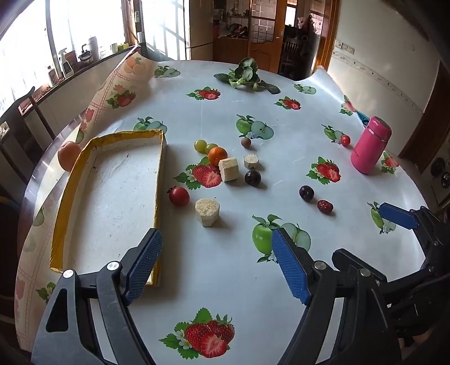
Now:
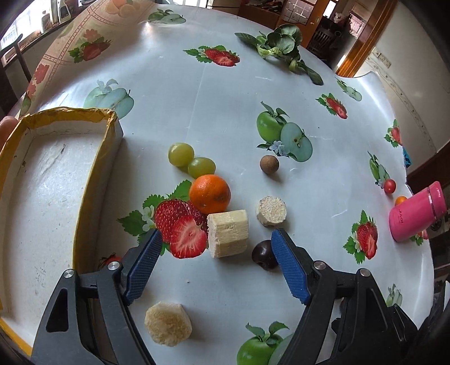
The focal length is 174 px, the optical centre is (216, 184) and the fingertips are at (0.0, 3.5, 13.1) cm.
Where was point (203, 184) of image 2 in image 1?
[213, 150]
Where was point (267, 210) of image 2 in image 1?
[247, 159]
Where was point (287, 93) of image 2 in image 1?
[253, 105]
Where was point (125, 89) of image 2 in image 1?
[159, 121]
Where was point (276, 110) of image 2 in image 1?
[246, 117]
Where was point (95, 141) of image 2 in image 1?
[151, 147]
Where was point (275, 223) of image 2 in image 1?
[252, 163]
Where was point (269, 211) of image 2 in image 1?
[248, 159]
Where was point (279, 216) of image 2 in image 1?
[254, 160]
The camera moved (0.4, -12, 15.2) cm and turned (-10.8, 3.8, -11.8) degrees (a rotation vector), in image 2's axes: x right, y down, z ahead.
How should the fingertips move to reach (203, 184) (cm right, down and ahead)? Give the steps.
Same point in image 1: (213, 150)
Lens distortion: small
Without the rotation = (213, 150) rotated by (10.8, -3.8, 11.8) degrees = (212, 113)
Parallax in y = 113 - 184 = -71 px
Pixels from centre = 113 - 184 = -71 px
Depth = (focal length * move down - pixels from centre * move ahead) / parallax = (174 * (-12) - (-71) * 15.2) / (-71) = (-2088 - (-1079.2)) / (-71) = -1008.8 / (-71) = 14.2 cm
Right of the camera = (x - centre x) * depth / focal length = (203 - 216) * 14.2 / 174 = -1.1 cm
Down from the camera = (y - centre y) * depth / focal length = (184 - 184) * 14.2 / 174 = 0.0 cm
Offset = (right, down, depth) - fingertips = (-1.1, 0.0, 14.2) - (0.0, 3.5, 13.1) = (-1.1, -3.5, 1.1) cm
Between the fingers? no
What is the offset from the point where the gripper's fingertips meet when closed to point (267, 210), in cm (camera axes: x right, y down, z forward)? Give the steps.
Same point in image 1: (247, 159)
Lens distortion: small
Without the rotation = (247, 159) rotated by (10.8, -3.8, 11.8) degrees = (244, 131)
Parallax in y = 131 - 210 = -79 px
Pixels from centre = 131 - 184 = -53 px
Depth = (focal length * move down - pixels from centre * move ahead) / parallax = (174 * (-12) - (-53) * 15.2) / (-79) = (-2088 - (-805.6)) / (-79) = -1282.4 / (-79) = 16.2 cm
Right of the camera ~ 5.0 cm
Down from the camera ~ 2.5 cm
Offset = (right, down, depth) - fingertips = (5.0, 2.5, 16.2) - (0.0, 3.5, 13.1) = (5.0, -1.0, 3.1) cm
Between the fingers? no
